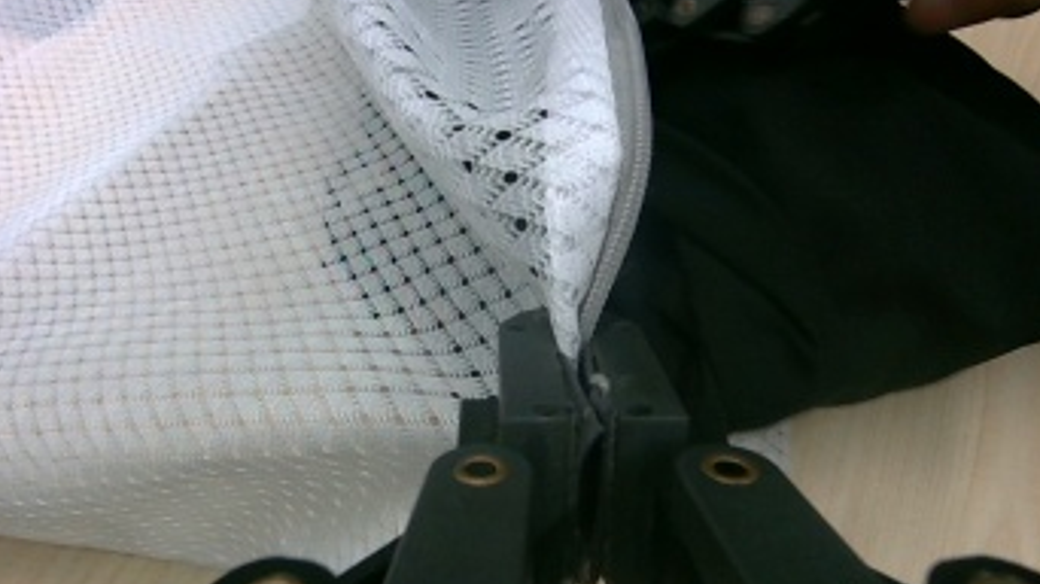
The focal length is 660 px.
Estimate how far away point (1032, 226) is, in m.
0.199
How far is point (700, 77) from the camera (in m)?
0.210
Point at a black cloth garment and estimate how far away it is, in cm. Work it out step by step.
Position in the image: (898, 220)
Edge pixels: (826, 37), (915, 385)
Size in the image = √((915 - 826)² + (385 - 37)²) = 359 px
Real size ≈ 11.5 cm
Distance from the camera = focal length × real size / size in the image = 660 × 11.5 / 359 = 21.1 cm
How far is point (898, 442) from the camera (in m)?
0.222
